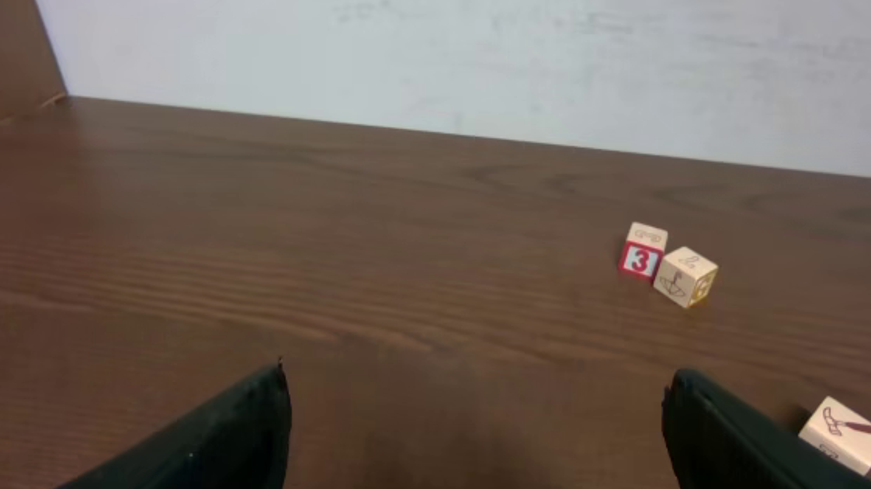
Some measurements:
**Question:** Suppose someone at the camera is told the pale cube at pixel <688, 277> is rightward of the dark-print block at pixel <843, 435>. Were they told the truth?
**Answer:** no

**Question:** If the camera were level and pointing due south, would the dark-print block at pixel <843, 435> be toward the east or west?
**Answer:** west

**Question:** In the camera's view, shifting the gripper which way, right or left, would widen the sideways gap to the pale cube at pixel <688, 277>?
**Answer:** left

